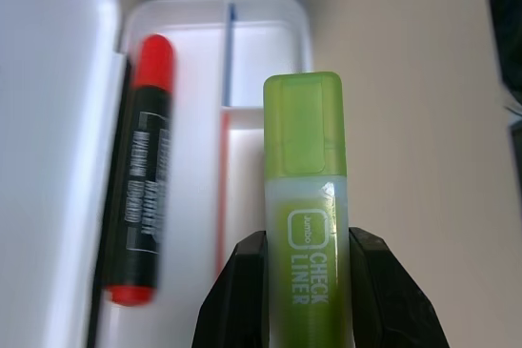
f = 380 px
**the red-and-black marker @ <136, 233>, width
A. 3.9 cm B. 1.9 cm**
B

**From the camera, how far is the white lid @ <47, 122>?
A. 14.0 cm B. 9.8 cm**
A

